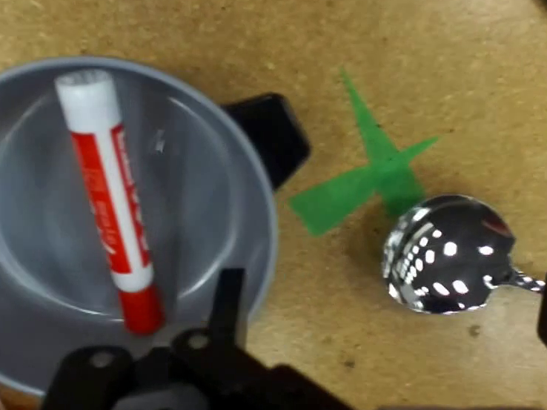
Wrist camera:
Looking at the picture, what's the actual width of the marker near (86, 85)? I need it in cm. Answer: 1.7cm
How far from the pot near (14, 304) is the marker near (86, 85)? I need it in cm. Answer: 10.8cm
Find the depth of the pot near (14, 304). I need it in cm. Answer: 22.8cm
